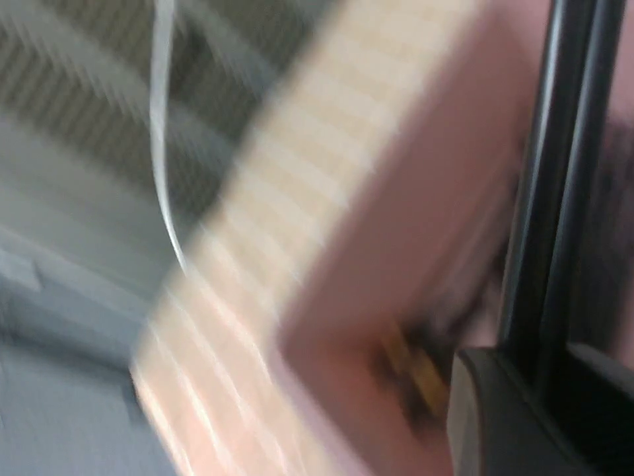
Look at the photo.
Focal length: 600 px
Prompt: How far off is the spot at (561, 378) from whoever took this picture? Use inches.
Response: 4.3 inches

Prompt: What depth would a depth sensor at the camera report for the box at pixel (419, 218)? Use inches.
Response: 15.8 inches

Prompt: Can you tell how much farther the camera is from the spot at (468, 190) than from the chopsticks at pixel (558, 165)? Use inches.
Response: 12.5 inches

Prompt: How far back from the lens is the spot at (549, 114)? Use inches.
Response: 3.4 inches

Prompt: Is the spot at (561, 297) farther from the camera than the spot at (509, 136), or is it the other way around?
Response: the spot at (509, 136)

